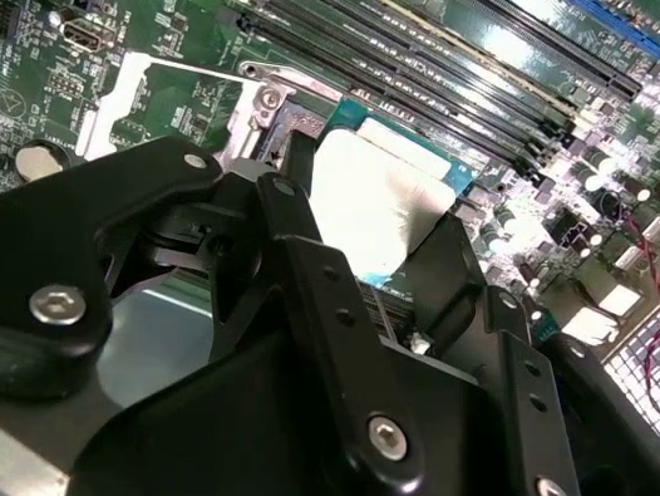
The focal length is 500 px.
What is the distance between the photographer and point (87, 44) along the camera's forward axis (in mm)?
188

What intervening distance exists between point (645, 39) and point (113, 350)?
0.832ft

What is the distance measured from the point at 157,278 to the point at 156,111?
13.0cm

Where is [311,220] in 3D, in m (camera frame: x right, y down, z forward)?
(-0.004, -0.006, 0.109)

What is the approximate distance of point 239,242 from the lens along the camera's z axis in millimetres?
111

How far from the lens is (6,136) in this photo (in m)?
0.216

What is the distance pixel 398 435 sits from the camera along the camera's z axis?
0.219ft

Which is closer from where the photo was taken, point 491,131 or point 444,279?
point 444,279

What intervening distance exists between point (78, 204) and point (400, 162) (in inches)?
3.44

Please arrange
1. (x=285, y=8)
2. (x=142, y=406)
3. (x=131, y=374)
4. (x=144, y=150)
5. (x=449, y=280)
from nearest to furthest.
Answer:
1. (x=142, y=406)
2. (x=144, y=150)
3. (x=449, y=280)
4. (x=285, y=8)
5. (x=131, y=374)

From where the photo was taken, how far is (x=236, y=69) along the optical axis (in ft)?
0.663

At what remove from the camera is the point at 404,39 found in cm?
19.6

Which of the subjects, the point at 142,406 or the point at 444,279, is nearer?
the point at 142,406

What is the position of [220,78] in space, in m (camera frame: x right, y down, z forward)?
(-0.046, -0.070, 0.204)

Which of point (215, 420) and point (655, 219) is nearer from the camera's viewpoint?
point (215, 420)

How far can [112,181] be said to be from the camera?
0.090 meters

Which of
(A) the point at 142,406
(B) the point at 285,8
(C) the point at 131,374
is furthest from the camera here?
(C) the point at 131,374

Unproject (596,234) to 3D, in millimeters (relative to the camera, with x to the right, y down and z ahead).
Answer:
(129, -7, 238)

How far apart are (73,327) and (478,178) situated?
0.202 meters

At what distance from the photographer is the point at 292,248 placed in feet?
0.303

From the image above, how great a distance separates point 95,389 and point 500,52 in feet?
0.637

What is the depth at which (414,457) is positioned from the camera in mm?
65

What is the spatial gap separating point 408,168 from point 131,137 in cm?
13.6
